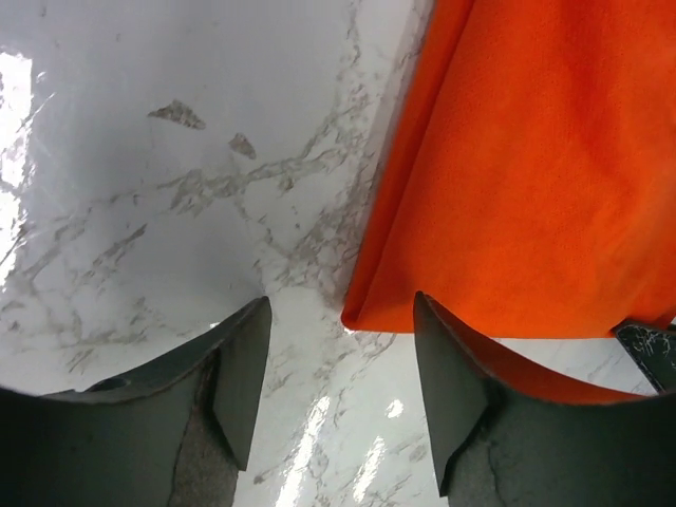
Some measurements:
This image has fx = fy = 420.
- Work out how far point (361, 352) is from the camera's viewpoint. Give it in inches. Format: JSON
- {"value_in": 7.2}
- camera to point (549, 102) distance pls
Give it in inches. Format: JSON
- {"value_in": 6.3}
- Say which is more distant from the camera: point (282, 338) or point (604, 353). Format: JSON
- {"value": "point (604, 353)"}
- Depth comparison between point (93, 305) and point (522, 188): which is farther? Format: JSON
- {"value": "point (522, 188)"}
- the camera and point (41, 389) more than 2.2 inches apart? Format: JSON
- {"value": true}
